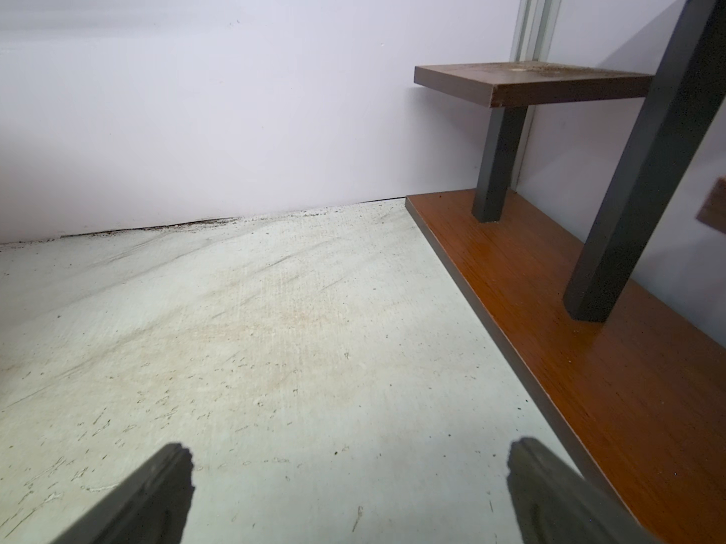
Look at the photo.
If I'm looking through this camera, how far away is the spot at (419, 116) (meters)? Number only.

0.433

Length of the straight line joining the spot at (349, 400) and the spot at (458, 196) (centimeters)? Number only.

31.6

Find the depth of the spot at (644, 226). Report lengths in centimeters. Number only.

22.6

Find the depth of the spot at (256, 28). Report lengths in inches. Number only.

13.5

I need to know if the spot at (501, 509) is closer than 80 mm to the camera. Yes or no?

No.

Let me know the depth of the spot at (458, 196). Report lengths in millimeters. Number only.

459

